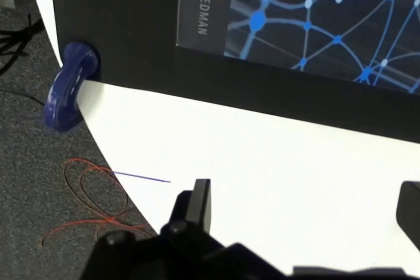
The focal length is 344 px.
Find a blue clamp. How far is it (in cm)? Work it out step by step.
Pixel: (67, 91)
Edges: (57, 130), (88, 43)
Size in the image = √((88 - 57)² + (130 - 43)²) = 92 px
True size ≈ 8.7 cm
Distance = focal length × true size / size in the image = 344 × 8.7 / 92 = 32.5 cm
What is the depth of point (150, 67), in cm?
29.9
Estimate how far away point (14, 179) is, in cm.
146.8
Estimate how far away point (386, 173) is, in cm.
32.3
